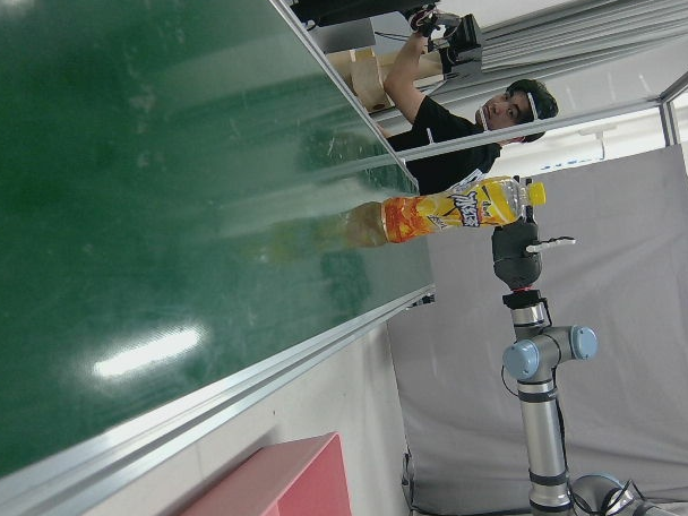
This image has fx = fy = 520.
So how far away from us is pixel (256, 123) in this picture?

Approximately 33.3 cm

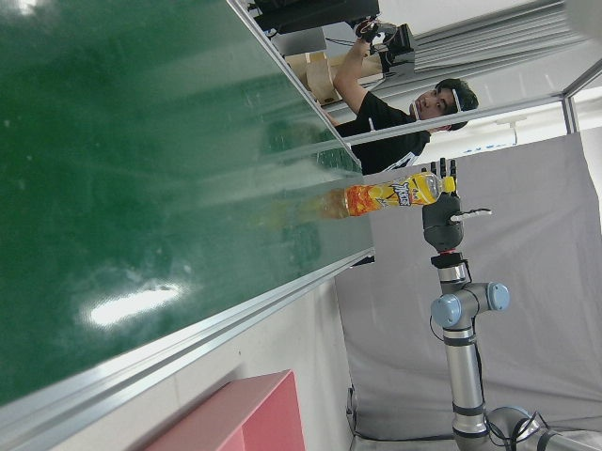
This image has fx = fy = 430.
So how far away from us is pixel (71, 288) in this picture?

Approximately 16.0 cm

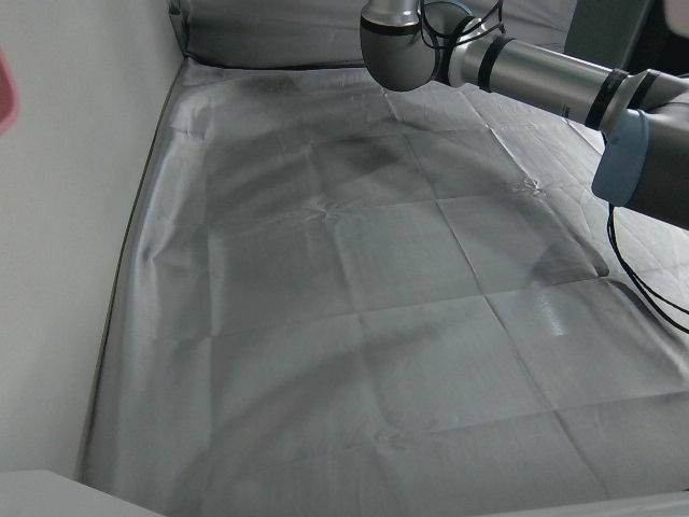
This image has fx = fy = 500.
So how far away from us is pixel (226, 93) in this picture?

Approximately 101.2 cm

